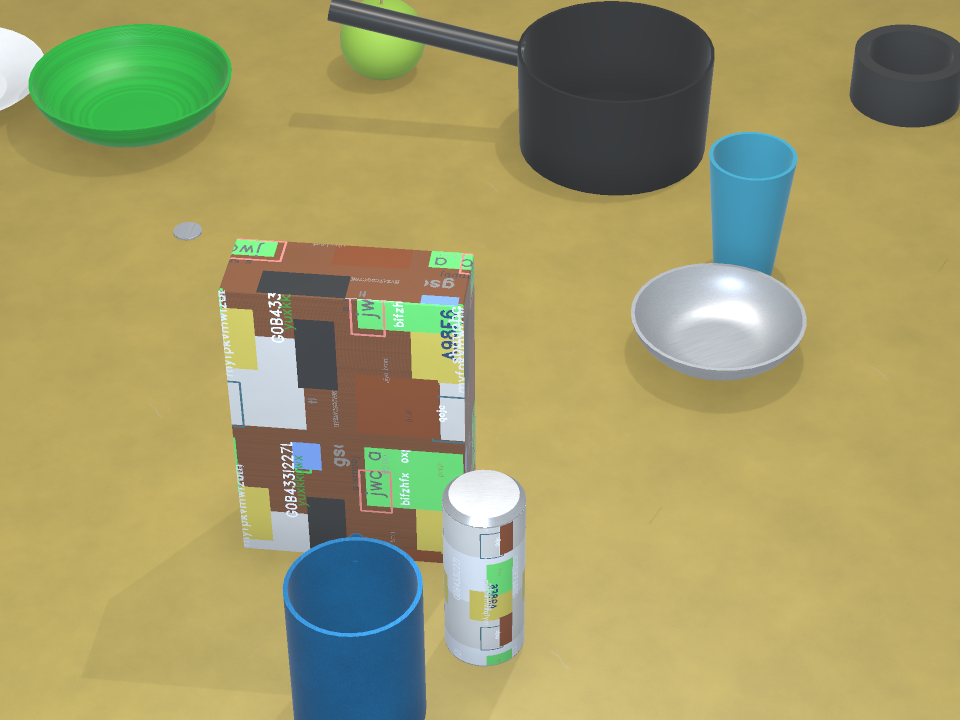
The depth at the spot at column 326, row 595 is 1.36 metres.
The depth at the cup located at column 749, row 197 is 1.66 metres.
The depth at the bowl located at column 718, row 320 is 1.68 metres.
The depth at the box located at column 348, row 390 is 1.39 metres.
The depth at the spot at column 601, row 343 is 1.67 metres.
The depth at the spot at column 212, row 275 is 1.74 metres.
